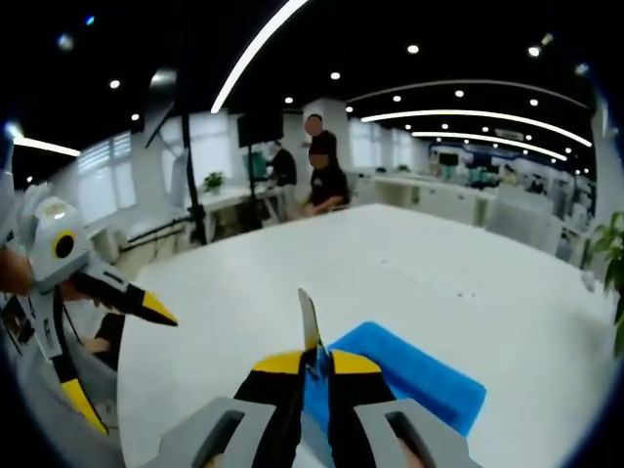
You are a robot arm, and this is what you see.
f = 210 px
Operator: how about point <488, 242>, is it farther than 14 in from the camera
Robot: Yes.
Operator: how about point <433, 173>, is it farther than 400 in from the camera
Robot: No.
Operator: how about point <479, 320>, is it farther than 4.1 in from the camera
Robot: Yes.
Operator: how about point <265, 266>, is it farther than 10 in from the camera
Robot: Yes.
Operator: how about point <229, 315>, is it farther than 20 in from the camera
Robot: No.
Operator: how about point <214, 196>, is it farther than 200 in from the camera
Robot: No.
